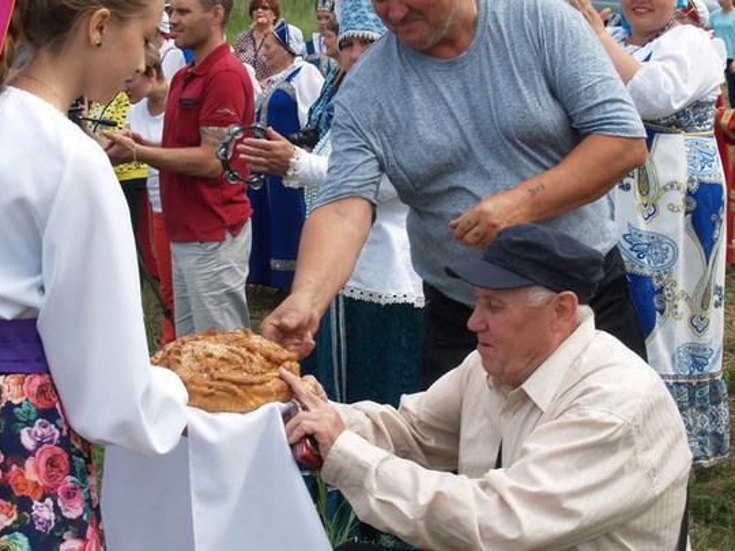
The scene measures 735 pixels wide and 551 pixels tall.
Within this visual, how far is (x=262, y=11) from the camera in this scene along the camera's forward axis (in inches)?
387

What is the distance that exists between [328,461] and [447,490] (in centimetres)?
26

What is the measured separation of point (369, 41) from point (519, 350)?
7.02 ft

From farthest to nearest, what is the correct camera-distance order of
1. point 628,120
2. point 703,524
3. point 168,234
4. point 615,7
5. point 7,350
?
point 615,7 > point 168,234 > point 703,524 > point 628,120 > point 7,350

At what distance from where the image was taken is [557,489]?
242cm

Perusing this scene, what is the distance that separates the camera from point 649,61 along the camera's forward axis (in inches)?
191

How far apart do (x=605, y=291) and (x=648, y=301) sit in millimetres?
1701

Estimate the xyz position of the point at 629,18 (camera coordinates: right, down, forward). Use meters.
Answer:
(1.08, -1.06, 5.01)

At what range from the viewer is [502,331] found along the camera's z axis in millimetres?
2677

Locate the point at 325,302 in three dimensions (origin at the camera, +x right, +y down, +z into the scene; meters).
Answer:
(-0.11, 0.07, 3.15)

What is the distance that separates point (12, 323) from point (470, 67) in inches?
61.9

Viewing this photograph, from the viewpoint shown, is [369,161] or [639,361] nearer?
[639,361]

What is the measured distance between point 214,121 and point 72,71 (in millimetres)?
3433

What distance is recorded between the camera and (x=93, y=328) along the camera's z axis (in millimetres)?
2147

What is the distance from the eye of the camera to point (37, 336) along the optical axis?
2.21 metres

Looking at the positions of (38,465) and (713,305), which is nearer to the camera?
(38,465)

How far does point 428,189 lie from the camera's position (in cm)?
336

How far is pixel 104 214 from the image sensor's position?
6.94 feet

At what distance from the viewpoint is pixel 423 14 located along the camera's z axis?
317 cm

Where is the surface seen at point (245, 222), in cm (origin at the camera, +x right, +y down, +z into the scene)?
(-61, -26, 601)

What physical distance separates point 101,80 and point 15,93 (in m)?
0.17

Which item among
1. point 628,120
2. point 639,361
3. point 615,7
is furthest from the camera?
point 615,7

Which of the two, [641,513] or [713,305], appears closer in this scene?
[641,513]
